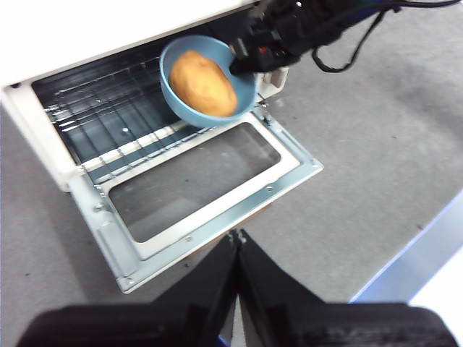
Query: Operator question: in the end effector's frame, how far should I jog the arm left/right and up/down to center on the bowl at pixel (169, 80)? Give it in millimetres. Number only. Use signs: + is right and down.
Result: [-85, -36]
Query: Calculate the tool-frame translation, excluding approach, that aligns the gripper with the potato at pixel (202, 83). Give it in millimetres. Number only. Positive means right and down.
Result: [-43, -34]
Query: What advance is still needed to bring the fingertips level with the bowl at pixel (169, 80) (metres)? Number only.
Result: 0.322
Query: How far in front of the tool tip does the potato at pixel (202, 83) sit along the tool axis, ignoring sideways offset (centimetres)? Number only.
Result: 30.6
